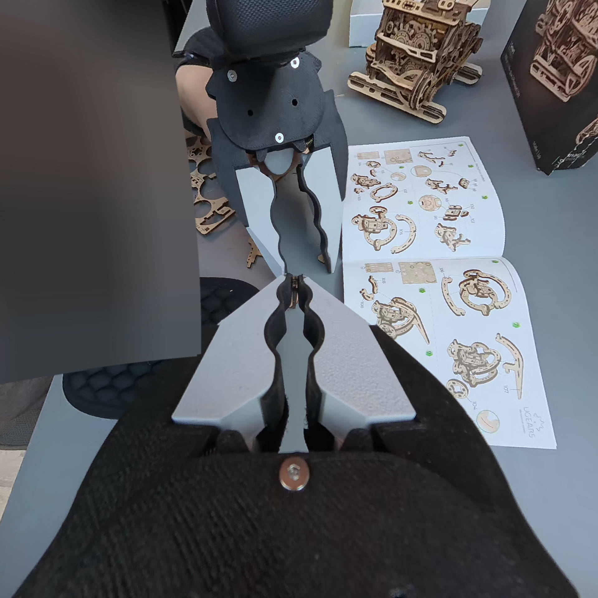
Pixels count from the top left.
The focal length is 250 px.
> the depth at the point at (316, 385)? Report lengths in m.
Roughly 0.073 m
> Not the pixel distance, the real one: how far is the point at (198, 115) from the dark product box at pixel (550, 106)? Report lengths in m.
Roughly 0.324 m
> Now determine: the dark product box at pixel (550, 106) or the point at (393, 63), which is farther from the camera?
The point at (393, 63)
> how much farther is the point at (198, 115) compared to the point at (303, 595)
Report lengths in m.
Roughly 0.177 m
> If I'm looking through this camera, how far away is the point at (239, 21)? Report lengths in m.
Roughly 0.088 m
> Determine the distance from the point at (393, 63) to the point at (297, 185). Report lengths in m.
Roughly 0.174 m
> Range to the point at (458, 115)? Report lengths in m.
Roughly 0.292 m
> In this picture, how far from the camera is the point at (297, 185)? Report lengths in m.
Roughly 0.285 m
